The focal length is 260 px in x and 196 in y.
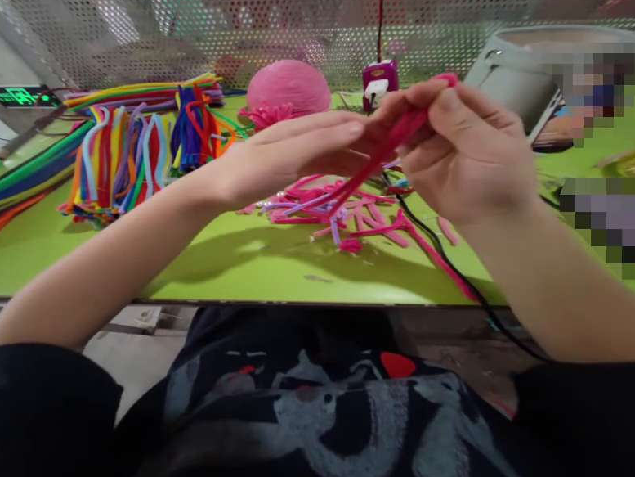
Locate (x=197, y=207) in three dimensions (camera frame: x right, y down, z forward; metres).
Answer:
(-0.080, -0.027, 0.157)

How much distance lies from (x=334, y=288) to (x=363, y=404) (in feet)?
0.374

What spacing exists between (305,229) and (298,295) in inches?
4.13

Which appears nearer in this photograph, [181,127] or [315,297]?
[315,297]

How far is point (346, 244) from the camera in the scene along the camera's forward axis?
29.3 cm

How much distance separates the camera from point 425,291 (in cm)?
27.8

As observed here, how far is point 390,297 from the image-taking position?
0.270 meters

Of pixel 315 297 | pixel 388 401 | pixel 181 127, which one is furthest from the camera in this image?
pixel 181 127

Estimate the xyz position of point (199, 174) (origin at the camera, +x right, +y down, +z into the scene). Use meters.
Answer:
(-0.076, -0.055, 0.153)

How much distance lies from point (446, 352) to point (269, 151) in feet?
3.955

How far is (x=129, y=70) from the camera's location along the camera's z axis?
54.0 centimetres

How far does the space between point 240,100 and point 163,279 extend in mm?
547

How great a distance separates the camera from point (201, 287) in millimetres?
252

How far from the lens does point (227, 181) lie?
0.478ft

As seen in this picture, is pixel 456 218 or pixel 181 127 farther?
pixel 181 127

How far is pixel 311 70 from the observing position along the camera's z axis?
39.9cm

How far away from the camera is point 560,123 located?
40.5 centimetres

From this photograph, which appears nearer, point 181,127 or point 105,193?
point 105,193

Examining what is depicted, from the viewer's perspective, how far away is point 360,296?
270 millimetres

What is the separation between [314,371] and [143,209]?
276 millimetres

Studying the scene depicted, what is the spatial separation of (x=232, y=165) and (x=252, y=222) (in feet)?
0.567

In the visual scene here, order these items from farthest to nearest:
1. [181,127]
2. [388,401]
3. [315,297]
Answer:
[181,127], [315,297], [388,401]

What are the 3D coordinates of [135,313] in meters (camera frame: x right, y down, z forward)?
(-0.739, 0.405, 0.958)
